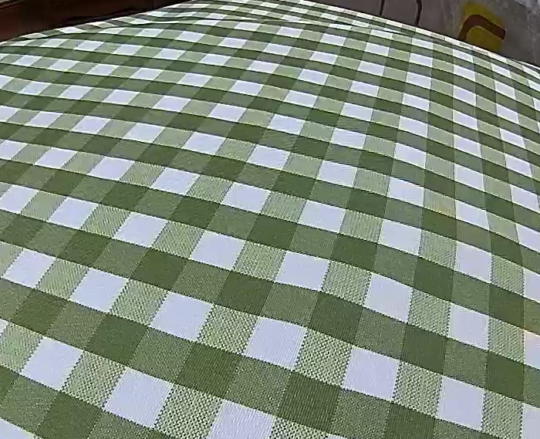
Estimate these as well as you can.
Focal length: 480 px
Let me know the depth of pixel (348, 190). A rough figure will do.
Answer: 19cm
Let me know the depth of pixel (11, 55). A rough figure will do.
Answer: 27cm
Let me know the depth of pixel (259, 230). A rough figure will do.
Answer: 17cm
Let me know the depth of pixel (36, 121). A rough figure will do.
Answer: 21cm
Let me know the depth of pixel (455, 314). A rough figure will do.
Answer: 15cm
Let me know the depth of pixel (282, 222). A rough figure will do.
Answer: 17cm
